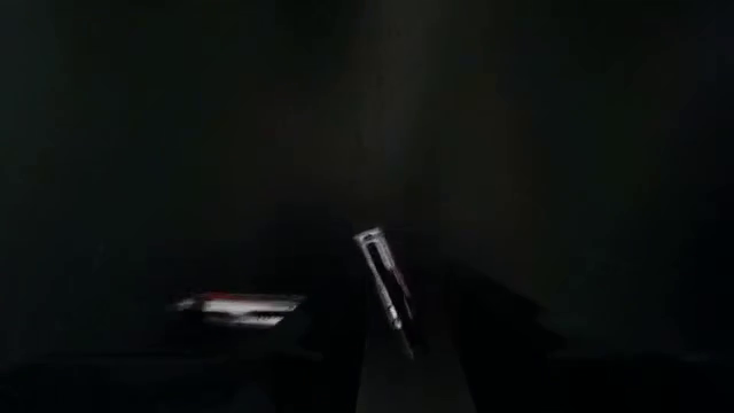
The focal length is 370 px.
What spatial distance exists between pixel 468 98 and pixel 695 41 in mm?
99

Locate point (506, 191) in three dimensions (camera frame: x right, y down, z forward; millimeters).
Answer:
(48, -7, 131)

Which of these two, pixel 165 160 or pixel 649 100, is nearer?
pixel 165 160

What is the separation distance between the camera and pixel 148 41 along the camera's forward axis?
0.12m

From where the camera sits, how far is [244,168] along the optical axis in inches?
4.67

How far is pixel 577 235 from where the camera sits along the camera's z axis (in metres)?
0.13

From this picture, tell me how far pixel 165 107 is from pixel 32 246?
0.185 ft

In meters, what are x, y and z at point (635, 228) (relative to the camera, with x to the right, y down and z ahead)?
(0.099, 0.007, 0.137)

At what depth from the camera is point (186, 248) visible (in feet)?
0.38

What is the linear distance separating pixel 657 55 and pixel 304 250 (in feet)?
0.51

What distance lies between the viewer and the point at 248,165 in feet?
0.39

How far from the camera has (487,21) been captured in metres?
0.13

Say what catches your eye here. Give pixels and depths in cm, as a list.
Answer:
- battery (387, 288): 12.2 cm

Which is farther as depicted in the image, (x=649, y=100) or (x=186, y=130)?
(x=649, y=100)

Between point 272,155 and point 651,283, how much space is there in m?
0.14

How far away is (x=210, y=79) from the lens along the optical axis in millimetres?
119

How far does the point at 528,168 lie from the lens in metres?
0.13
